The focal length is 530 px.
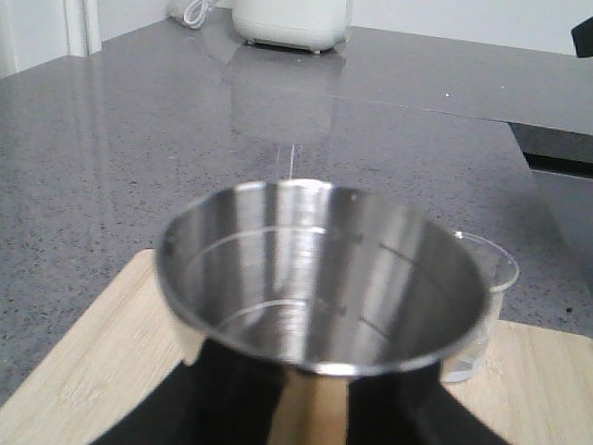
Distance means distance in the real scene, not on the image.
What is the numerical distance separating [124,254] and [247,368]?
326mm

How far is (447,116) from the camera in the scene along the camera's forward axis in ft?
2.358

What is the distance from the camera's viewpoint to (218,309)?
0.101 meters

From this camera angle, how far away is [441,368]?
0.068 m

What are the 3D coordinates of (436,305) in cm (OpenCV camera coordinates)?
(2.3, 1.3, 8.8)

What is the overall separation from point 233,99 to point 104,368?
0.492 m

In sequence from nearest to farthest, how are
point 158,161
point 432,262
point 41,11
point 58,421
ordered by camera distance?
point 432,262, point 58,421, point 158,161, point 41,11

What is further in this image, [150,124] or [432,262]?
[150,124]

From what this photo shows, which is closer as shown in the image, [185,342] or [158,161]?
[185,342]

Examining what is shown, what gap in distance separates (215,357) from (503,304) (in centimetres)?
33.2

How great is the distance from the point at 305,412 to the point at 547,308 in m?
0.341

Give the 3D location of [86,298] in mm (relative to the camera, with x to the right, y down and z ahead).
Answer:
(-126, 46, 325)

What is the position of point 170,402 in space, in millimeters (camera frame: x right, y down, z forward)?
(-18, 25, 76)

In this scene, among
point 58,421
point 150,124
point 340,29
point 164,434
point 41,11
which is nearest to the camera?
point 164,434

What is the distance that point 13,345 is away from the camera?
28.8 cm

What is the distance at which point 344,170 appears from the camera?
530mm

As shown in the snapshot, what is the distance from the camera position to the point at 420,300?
0.092m

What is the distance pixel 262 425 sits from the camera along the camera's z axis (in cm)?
7.0

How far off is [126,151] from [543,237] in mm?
384

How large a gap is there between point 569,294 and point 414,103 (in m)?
0.439

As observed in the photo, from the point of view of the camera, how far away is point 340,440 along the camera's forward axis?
0.233ft

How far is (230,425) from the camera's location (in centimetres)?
7.6

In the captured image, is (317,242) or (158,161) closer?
(317,242)
